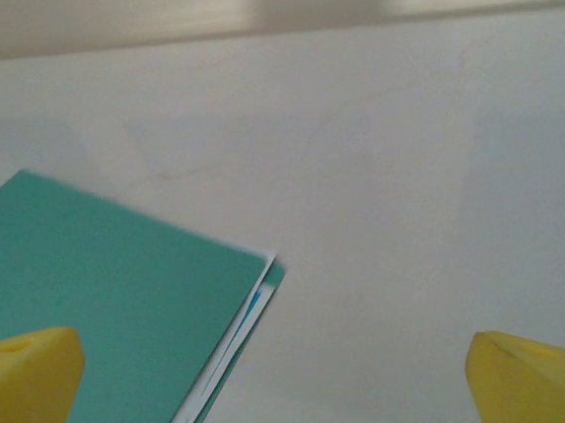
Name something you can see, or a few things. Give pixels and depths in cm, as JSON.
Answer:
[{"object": "files", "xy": [251, 304], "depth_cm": 19.9}, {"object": "folder", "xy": [104, 310], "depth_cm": 21.5}]

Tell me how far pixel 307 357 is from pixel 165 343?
7.3 cm

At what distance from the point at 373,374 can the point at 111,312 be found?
143mm

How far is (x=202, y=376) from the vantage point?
0.179 metres

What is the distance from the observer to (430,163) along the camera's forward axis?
24.4cm

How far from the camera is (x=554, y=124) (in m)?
0.246

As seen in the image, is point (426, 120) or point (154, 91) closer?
point (426, 120)

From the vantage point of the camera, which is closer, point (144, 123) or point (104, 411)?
point (104, 411)

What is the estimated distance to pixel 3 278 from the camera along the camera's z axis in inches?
9.66

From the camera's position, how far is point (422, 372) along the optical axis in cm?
16.2

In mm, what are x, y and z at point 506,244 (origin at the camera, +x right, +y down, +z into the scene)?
(111, 16, 196)

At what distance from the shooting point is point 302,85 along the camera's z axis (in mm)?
342

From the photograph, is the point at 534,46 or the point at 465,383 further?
the point at 534,46

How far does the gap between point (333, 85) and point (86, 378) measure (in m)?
0.277

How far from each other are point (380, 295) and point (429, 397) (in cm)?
4.9

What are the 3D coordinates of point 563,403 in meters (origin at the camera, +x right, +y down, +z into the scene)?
(0.047, 0.032, 0.066)

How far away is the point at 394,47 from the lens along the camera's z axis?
35.3 centimetres

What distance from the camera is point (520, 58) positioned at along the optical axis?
302 mm
